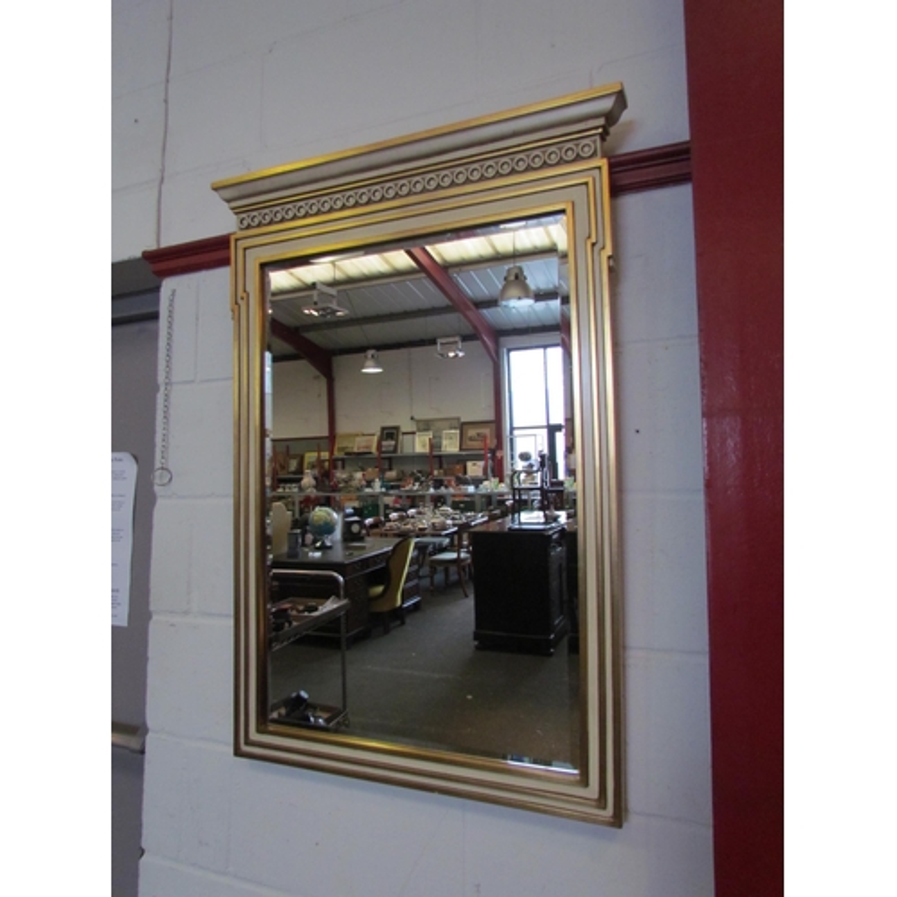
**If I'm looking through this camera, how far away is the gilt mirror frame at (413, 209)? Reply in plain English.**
Roughly 1.054 m from the viewpoint.

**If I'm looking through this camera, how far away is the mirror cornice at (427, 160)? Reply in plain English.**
Roughly 1.039 m from the viewpoint.

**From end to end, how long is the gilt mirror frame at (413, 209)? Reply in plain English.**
Around 1.064 m, longest side.

